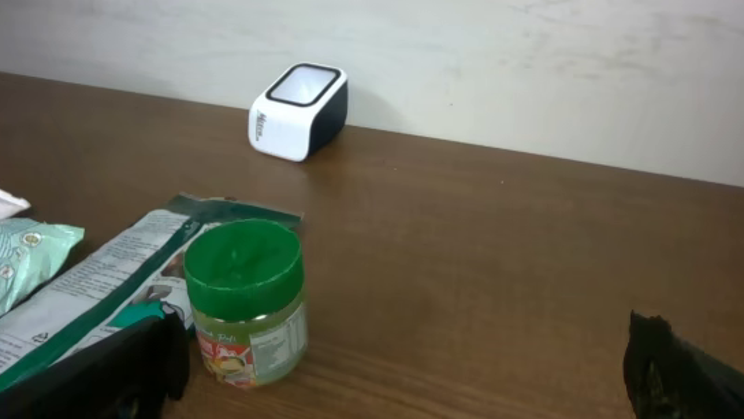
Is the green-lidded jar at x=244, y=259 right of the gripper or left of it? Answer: The green-lidded jar? left.
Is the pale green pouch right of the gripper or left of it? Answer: The pale green pouch? left.
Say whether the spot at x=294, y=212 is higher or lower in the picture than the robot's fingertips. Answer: The spot at x=294, y=212 is higher in the picture.
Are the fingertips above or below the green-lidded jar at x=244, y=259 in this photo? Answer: In the photo, the fingertips are below the green-lidded jar at x=244, y=259.
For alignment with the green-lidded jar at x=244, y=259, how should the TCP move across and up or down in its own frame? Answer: It's 9cm left and 7cm down.
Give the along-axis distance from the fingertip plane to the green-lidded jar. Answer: That'd be 14cm.
